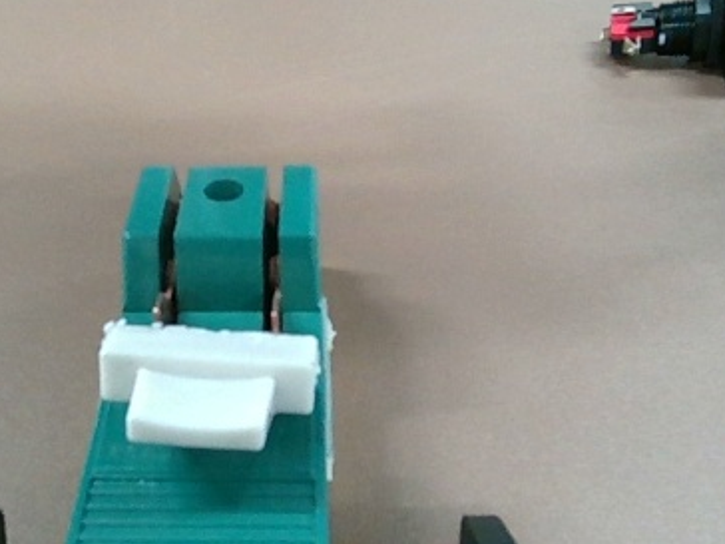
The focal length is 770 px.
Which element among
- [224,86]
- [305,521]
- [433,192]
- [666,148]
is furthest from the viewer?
[224,86]

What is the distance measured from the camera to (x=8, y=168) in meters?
0.262

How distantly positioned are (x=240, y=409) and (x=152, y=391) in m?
0.016

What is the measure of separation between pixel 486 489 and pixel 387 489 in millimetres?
22

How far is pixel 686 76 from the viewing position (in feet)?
1.092

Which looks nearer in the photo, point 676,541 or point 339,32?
point 676,541

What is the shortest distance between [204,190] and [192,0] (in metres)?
0.251

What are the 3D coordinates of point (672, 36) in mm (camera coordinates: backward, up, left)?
(-329, 97, -126)

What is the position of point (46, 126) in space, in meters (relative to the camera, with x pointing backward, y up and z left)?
(-0.286, 0.056, 0.122)

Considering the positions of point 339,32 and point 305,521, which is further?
point 339,32

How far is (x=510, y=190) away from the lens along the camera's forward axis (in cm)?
26.3

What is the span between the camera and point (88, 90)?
30.9cm

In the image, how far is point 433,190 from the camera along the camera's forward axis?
262 mm

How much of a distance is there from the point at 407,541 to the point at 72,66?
0.257 meters

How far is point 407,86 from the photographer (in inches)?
12.57

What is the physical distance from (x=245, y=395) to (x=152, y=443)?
0.018 meters

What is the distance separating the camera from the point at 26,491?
16.4 centimetres

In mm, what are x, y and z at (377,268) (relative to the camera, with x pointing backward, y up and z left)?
(-229, 1, -4)

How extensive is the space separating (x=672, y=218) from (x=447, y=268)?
0.078m

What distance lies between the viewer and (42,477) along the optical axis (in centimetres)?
16.7

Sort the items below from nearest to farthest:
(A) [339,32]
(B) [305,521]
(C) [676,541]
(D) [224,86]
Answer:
(B) [305,521]
(C) [676,541]
(D) [224,86]
(A) [339,32]

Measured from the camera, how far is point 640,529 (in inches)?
6.59

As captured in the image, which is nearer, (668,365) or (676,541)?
(676,541)
